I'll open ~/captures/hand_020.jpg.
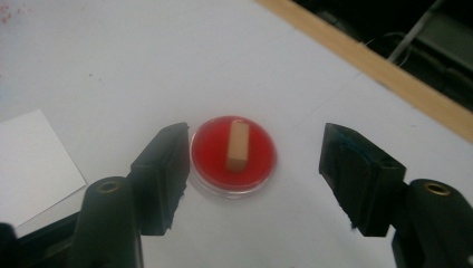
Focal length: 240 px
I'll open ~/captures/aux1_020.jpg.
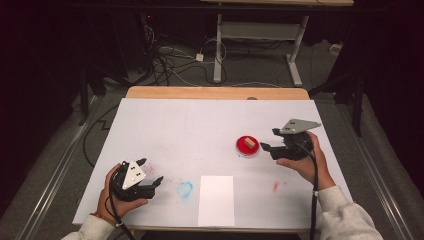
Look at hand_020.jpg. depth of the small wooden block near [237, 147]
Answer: about 193 mm
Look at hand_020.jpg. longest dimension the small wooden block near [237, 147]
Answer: about 43 mm
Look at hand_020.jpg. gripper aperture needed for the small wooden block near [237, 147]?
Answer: about 16 mm
